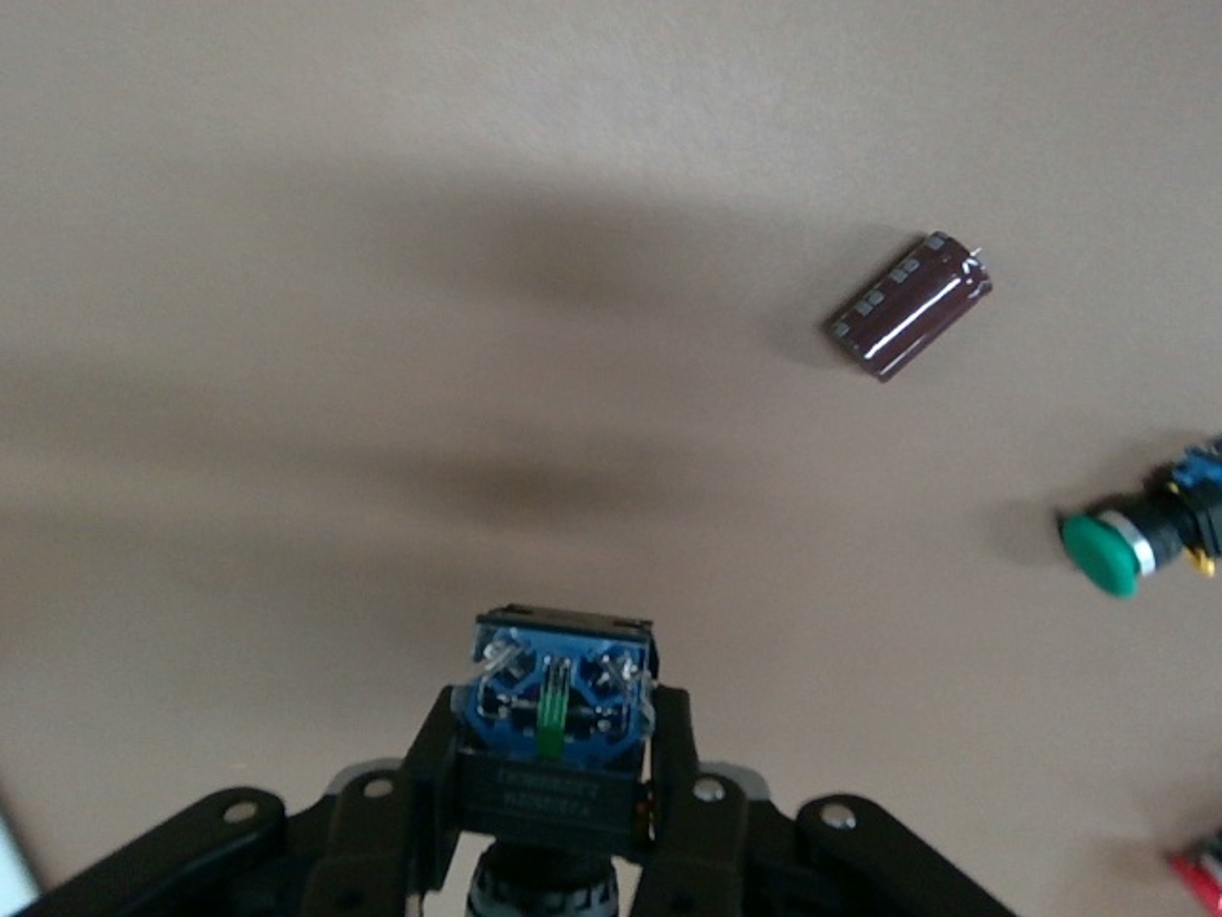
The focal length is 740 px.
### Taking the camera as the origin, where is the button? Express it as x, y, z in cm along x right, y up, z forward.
(-1.0, -4.4, 13.8)

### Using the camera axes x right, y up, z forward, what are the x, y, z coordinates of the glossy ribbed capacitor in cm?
(10.5, 5.5, 26.6)

